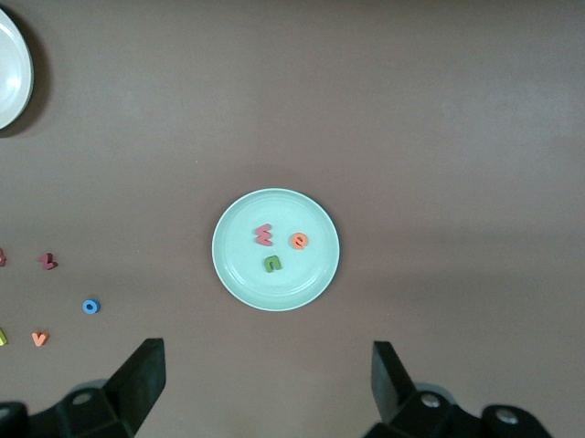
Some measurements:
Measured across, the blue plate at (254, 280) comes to 20 cm.
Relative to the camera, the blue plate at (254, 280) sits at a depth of 58 cm.
